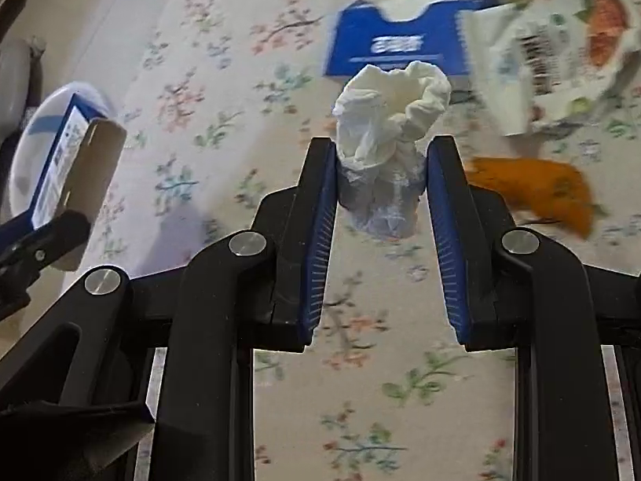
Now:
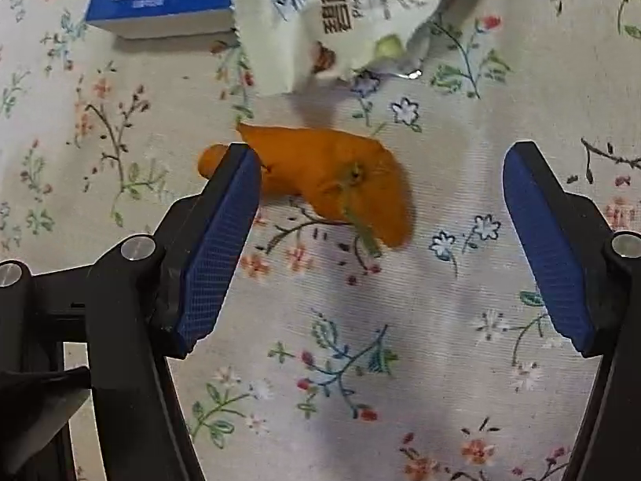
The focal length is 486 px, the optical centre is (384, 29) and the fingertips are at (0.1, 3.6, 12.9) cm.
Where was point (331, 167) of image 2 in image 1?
[547, 182]
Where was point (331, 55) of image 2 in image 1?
[541, 110]
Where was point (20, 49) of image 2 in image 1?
[227, 92]
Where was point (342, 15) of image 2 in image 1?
[547, 83]
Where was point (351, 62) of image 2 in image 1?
[554, 115]
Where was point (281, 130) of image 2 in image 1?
[505, 160]
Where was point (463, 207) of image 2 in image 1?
[627, 210]
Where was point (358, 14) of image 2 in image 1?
[557, 83]
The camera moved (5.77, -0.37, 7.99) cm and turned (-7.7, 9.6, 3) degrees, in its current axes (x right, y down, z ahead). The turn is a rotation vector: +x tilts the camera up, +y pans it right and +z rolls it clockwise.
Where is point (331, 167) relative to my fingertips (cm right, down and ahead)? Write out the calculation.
In image 1: (547, 182)
Lens distortion: too large to triangulate
Depth by eye ≈ 14.0 cm
Right of the camera = (x - centre x) × depth / focal length = (331 - 384) × 14.0 / 486 = -1.5 cm
Down from the camera = (y - centre y) × depth / focal length = (167 - 29) × 14.0 / 486 = 4.0 cm
Offset = (right, down, depth) - fingertips = (-1.5, 4.0, 14.0) - (0.1, 3.6, 12.9) = (-1.6, 0.4, 1.1) cm
Would the fingertips close on that exact spot? maybe
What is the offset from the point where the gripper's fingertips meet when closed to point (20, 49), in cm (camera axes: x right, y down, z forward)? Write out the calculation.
In image 1: (227, 92)
Lens distortion: too large to triangulate
Depth by eye ≈ 23.7 cm
Right of the camera ≈ -22.4 cm
Down from the camera ≈ 1.2 cm
Offset = (right, down, depth) - fingertips = (-22.4, 1.2, 23.7) - (0.1, 3.6, 12.9) = (-22.5, -2.4, 10.8) cm
Would the fingertips close on that exact spot? no
